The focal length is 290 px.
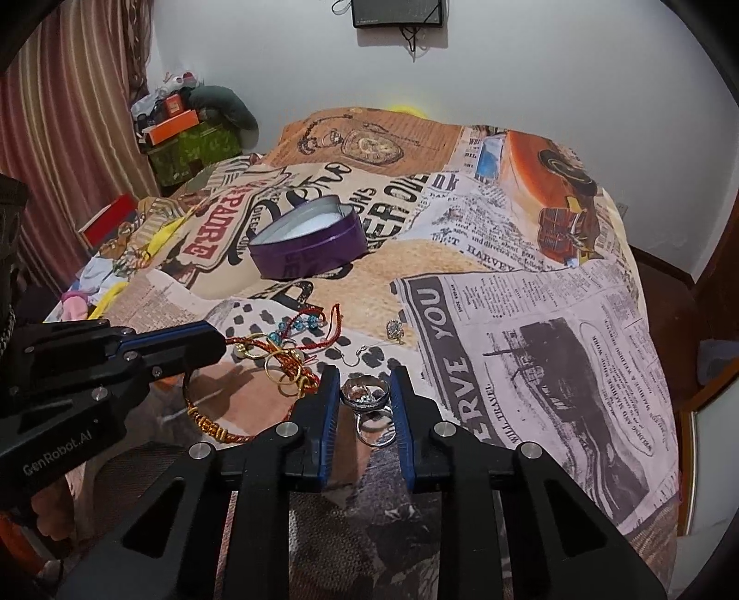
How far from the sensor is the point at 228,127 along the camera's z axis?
134.2 cm

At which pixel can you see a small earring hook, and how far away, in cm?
(358, 354), 16.1 cm

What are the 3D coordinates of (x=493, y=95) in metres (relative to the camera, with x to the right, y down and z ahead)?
(0.597, -0.941, 0.914)

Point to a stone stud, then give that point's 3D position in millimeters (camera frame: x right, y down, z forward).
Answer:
(395, 330), at (21, 15, 172)

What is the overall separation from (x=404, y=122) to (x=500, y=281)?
0.601 meters

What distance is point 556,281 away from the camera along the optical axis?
22.7 centimetres

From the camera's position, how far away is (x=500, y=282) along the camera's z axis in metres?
0.216

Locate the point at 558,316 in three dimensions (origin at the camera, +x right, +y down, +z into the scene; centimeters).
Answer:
(16.5, 1.0, 19.7)

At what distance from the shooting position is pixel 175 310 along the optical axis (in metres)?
0.226

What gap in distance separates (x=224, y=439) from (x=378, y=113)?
0.781 m

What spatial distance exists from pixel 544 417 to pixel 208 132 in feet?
5.887

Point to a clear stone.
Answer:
(365, 395)

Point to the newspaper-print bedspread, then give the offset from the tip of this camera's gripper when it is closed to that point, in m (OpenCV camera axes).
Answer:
[531,323], offset (0.132, -0.022, 0.064)

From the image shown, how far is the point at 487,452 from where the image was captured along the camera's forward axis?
69 mm

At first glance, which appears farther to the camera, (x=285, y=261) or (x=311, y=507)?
(x=285, y=261)

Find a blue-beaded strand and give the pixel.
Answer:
[296,326]

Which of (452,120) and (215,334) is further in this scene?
(452,120)

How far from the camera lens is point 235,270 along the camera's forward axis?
0.269 m

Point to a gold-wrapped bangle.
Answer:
[208,416]

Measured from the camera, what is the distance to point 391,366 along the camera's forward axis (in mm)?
155

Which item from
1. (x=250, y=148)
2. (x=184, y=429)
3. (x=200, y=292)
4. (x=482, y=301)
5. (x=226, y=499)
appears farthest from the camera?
(x=250, y=148)

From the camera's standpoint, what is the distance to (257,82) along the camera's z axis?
1.176 metres

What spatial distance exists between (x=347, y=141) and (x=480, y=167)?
287 millimetres
